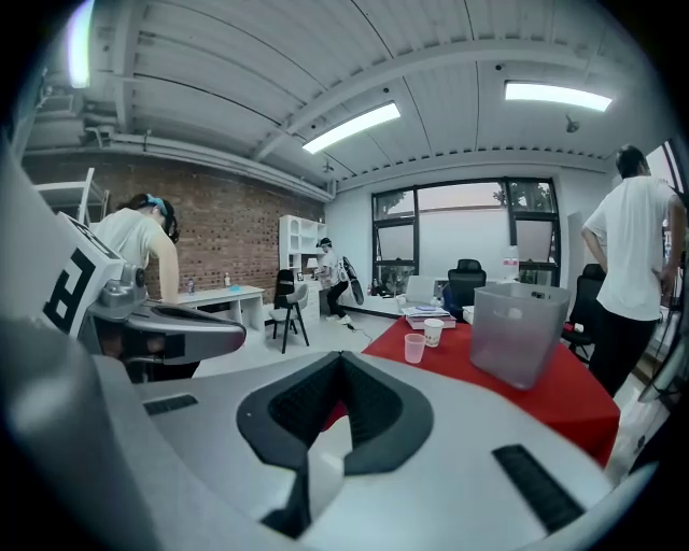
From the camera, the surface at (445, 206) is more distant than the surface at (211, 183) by 2.5 ft.
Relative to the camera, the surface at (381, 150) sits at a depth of 7.3 ft.
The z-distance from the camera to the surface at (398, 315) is 9.5 ft.
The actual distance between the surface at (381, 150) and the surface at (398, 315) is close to 9.5 ft.
